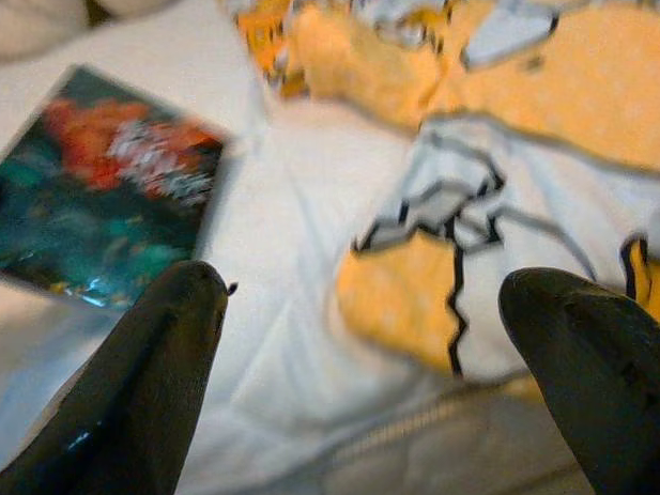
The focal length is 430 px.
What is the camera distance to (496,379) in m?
0.27

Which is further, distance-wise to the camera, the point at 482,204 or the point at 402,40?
the point at 402,40

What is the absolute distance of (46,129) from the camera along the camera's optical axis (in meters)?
0.31

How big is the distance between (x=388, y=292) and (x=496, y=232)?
0.280ft

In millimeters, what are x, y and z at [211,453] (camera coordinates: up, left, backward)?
(-135, 77, -285)

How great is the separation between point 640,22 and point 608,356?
1.362 feet

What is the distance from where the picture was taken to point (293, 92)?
516mm

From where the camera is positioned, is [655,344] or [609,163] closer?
[655,344]

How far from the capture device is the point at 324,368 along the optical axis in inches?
11.61

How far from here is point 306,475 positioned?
306mm

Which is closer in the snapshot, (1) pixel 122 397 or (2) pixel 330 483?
(1) pixel 122 397

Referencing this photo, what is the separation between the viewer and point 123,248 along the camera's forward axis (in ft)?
1.03

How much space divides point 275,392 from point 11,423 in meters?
0.17

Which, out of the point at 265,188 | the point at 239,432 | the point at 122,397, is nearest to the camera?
the point at 122,397

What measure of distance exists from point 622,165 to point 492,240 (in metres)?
0.11

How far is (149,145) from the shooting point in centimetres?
34.9

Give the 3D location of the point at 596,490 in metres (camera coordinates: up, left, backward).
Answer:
(-0.041, -0.045, -0.074)

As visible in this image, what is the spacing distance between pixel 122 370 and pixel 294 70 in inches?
18.81

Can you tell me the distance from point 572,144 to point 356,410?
0.25m

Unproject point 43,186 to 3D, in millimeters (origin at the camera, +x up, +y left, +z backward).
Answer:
(41, 193, -295)

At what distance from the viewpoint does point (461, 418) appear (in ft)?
1.06

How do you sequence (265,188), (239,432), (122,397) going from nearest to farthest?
(122,397) < (239,432) < (265,188)

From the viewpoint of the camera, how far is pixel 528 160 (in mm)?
322
